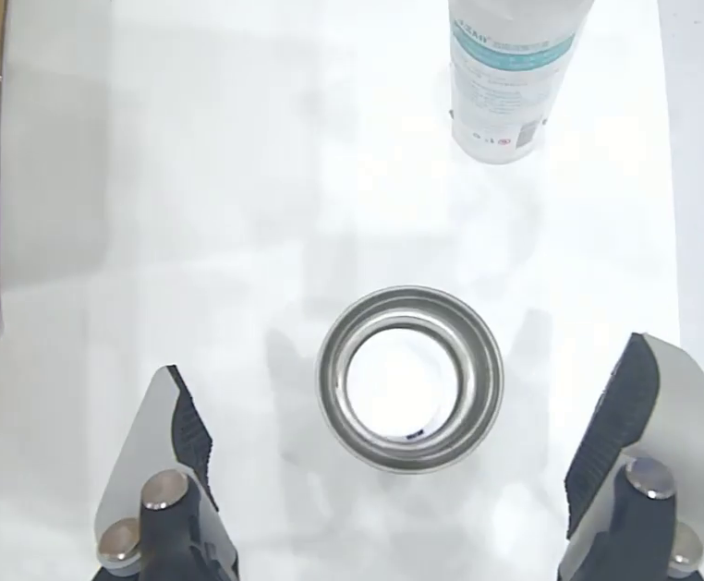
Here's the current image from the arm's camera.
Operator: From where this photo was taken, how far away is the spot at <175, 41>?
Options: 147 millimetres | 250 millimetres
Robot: 250 millimetres
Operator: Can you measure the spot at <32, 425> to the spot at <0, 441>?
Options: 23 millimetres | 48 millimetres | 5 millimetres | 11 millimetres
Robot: 23 millimetres
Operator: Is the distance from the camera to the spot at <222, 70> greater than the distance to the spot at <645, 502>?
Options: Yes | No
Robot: Yes
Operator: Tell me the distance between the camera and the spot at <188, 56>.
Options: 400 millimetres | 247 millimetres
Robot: 247 millimetres
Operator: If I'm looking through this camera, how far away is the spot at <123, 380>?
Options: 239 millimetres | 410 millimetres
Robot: 239 millimetres
